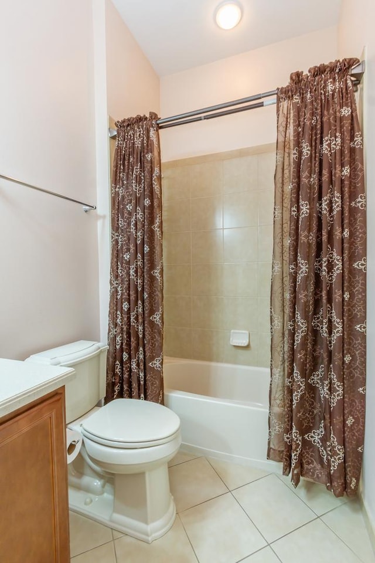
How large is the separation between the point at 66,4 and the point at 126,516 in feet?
8.82

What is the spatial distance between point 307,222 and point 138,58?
193 cm

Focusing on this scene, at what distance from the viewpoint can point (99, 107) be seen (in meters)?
1.77

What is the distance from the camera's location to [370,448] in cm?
115

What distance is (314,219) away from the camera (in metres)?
1.29

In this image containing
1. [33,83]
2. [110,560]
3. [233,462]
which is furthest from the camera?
[233,462]

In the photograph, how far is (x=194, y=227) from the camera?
2.31m

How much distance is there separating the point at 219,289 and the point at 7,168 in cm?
162

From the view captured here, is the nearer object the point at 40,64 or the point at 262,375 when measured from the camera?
the point at 40,64

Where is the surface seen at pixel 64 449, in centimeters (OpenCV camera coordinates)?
(-35, 48, 76)

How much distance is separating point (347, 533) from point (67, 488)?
1.20 meters

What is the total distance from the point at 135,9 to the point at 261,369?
2735 millimetres

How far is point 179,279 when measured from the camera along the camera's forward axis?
2379 mm

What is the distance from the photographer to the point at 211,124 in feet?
7.38

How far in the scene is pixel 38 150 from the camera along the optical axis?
136 cm

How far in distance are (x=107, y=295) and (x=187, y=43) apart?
78.9 inches

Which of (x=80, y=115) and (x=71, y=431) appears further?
(x=80, y=115)

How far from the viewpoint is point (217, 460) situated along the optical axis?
1.63m

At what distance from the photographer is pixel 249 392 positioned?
2.14 metres

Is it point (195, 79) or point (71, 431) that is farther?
point (195, 79)

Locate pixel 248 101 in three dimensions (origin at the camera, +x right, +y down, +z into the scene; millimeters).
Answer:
(342, -1007, 1491)

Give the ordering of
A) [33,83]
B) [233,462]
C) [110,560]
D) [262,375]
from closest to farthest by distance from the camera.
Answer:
1. [110,560]
2. [33,83]
3. [233,462]
4. [262,375]

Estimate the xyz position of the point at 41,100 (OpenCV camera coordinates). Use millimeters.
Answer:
(-751, -929, 1371)
